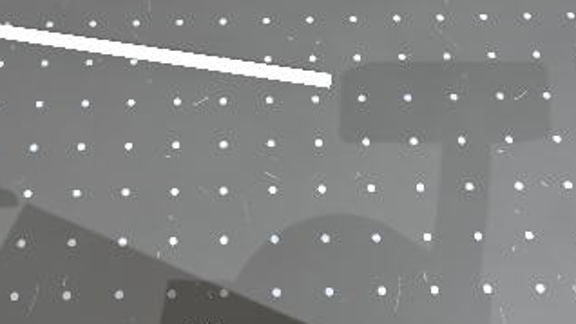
I'd like the distance from the camera to pixel [390, 257]. Roughly is fine.
~0.21 metres.
Could you estimate how far pixel [109, 192] is from the camera? Roughly is fine.
~0.20 metres.
Can you estimate how far pixel [223, 162] is from pixel [138, 6]? Roughly is fine.
~0.09 metres.
At what distance from the camera does pixel [386, 118] appear? Roughly is fine.
~0.22 metres.
From the camera's point of view, is pixel [71, 245] or pixel [138, 6] farther away?
Pixel [138, 6].
